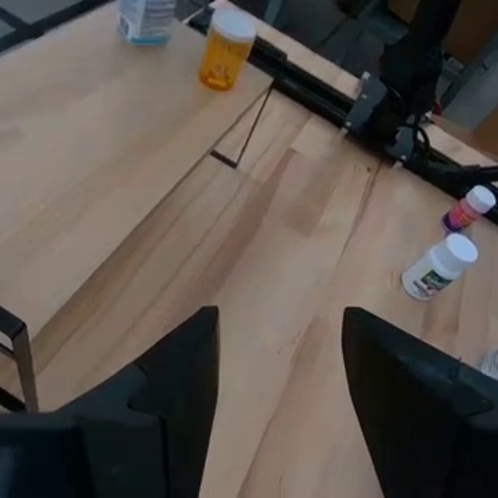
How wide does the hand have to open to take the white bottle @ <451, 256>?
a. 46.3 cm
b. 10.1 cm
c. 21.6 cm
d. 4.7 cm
d
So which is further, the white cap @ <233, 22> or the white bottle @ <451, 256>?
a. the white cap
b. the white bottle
b
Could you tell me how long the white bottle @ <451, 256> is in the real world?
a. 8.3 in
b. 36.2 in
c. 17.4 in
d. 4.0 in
d
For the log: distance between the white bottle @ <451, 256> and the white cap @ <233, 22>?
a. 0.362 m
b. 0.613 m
a
